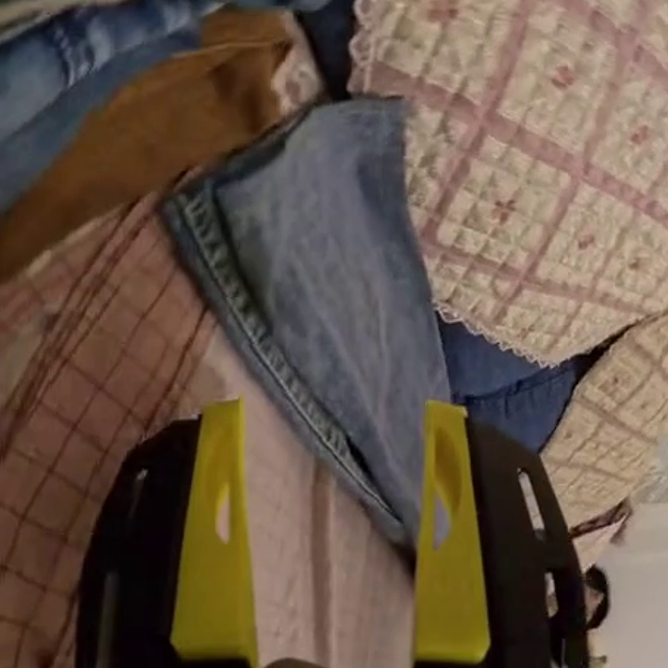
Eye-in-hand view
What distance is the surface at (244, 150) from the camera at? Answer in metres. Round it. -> ~0.33 metres
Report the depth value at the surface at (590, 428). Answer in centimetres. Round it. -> ~114 centimetres
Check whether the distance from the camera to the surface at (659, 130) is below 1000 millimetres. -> Yes
